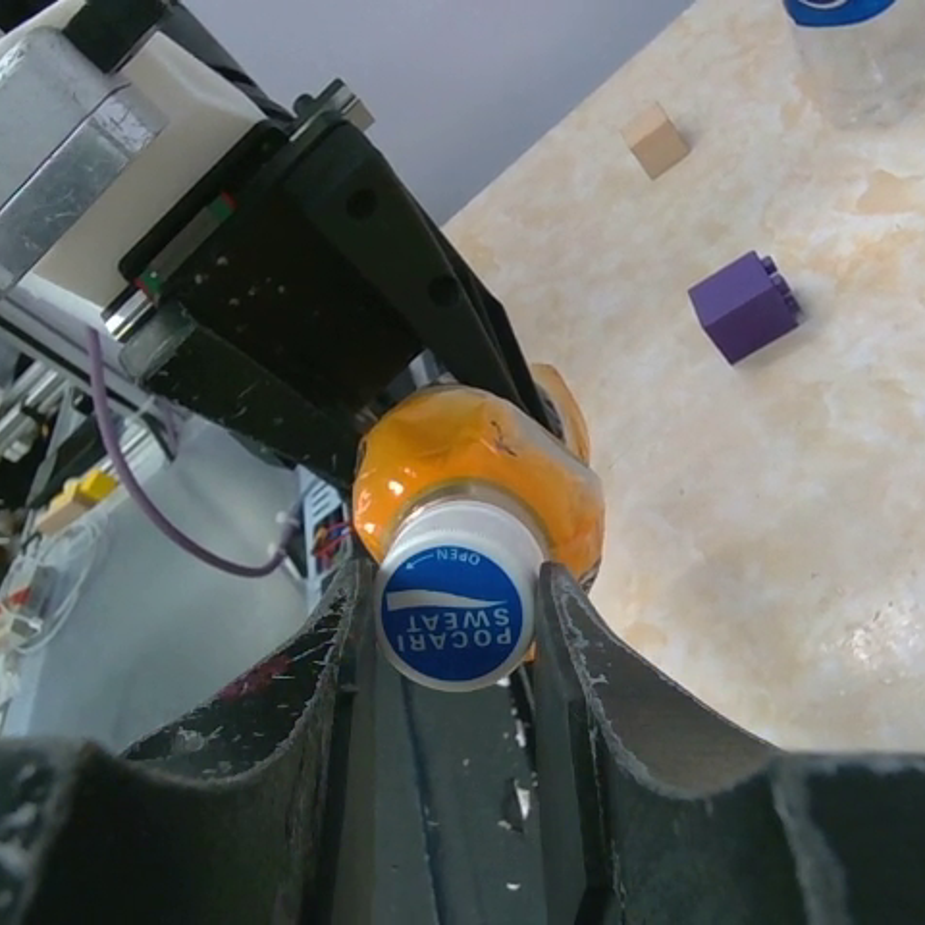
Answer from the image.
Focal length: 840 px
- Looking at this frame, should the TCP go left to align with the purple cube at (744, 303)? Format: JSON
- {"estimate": false}
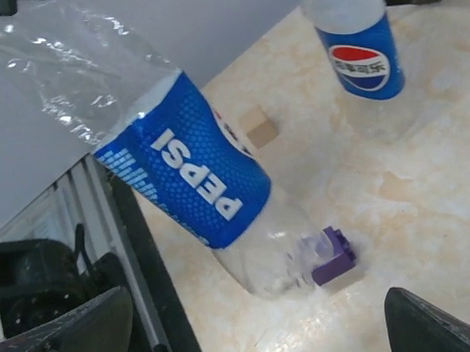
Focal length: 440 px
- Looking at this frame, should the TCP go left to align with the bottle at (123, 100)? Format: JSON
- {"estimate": true}
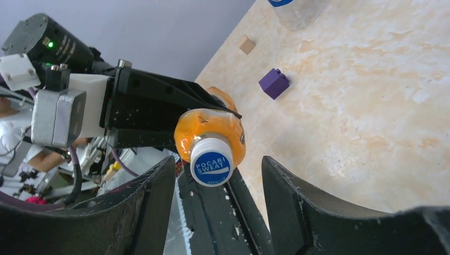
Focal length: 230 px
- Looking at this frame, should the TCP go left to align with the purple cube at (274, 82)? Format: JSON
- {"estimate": false}
